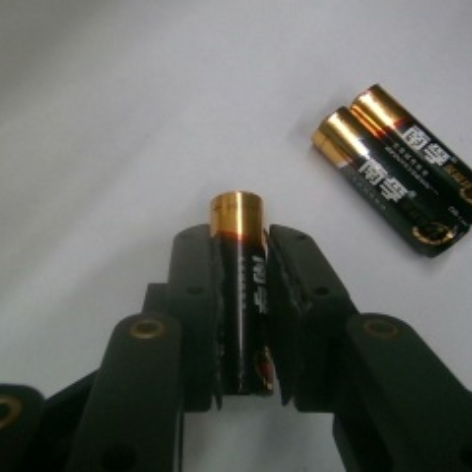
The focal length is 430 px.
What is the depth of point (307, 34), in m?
0.15
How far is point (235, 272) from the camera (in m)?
0.09
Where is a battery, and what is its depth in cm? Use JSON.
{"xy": [437, 166], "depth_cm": 12.1}
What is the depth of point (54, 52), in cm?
13.7
